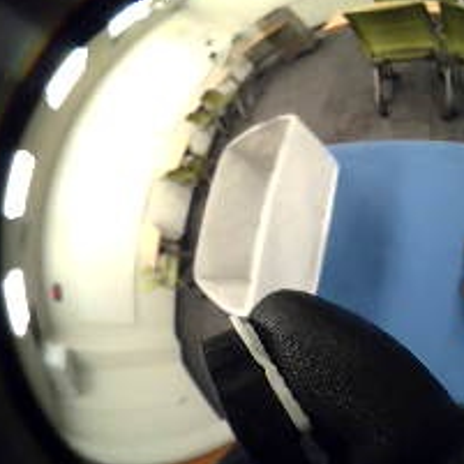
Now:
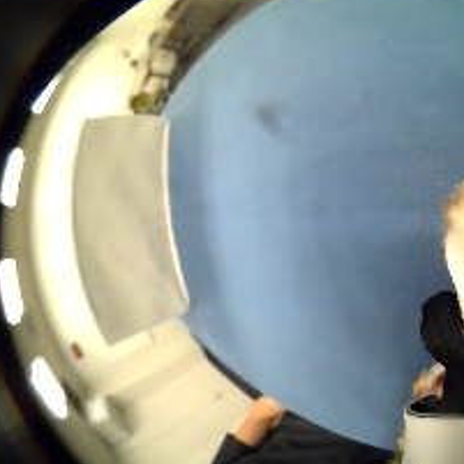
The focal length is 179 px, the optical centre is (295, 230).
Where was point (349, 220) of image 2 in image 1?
[455, 260]
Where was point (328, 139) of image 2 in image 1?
[455, 232]
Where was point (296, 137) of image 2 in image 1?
[443, 226]
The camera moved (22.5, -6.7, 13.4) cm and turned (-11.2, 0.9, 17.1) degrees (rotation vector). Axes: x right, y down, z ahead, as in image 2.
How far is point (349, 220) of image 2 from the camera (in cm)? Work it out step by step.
Match in image 1: (455, 260)
Lens distortion: too large to triangulate
Depth ≈ 9.5 cm
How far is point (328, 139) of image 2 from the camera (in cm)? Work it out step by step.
Match in image 1: (455, 232)
Lens distortion: too large to triangulate
Depth ≈ 9.3 cm
